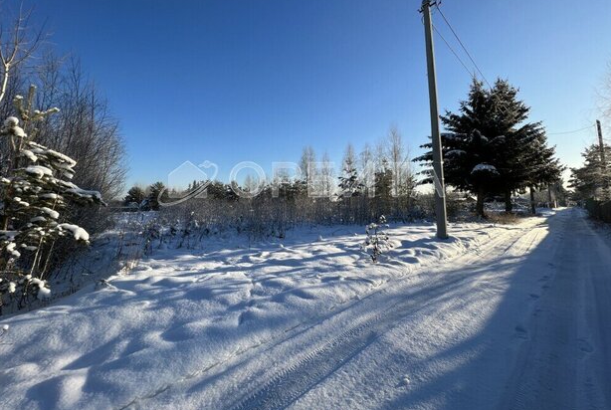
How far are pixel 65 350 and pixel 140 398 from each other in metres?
1.05

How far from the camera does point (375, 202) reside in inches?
556

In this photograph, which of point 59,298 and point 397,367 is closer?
point 397,367

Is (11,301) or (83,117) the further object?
(83,117)

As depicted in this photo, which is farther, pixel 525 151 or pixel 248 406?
pixel 525 151

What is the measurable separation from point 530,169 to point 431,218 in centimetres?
727

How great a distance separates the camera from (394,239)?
299 inches

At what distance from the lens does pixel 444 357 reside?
89.7 inches

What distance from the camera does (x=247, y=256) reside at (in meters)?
5.86

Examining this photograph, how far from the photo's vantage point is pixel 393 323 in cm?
287

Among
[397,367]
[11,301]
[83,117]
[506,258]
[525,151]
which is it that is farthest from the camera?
[525,151]

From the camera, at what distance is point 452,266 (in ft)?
17.4

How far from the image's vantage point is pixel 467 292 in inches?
150

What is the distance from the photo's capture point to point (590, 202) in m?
21.9

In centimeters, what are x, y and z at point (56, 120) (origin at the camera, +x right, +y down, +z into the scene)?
(-587, -197, 670)

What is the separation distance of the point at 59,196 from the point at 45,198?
144 mm

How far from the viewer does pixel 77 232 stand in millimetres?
3280

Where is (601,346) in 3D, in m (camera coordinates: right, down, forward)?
(2.48, 1.19, 2.43)

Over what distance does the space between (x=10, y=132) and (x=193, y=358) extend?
3024 millimetres

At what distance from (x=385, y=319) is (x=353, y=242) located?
4420 mm

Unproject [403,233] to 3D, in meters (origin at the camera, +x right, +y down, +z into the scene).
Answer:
(2.99, 0.88, 8.80)

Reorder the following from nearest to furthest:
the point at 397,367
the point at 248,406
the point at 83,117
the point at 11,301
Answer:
the point at 248,406 < the point at 397,367 < the point at 11,301 < the point at 83,117

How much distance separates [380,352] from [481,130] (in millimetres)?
17765
